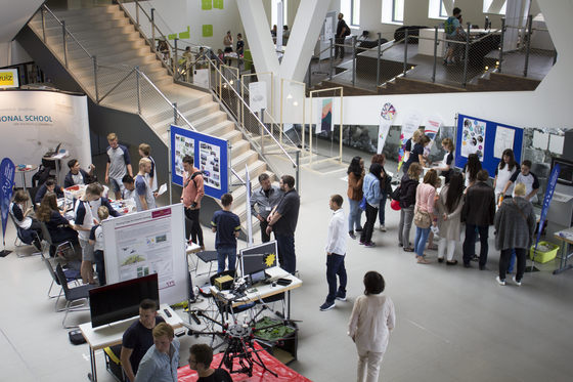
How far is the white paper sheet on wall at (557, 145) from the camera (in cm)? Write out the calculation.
Edge pixels: (557, 135), (555, 153)
True size ≈ 33.4 cm
Apparent size = √((557 − 555)² + (153 − 135)²) = 18 px
Focal length ≈ 510 px
Depth = focal length × true size / apparent size = 510 × 33.4 / 18 = 946.3 cm
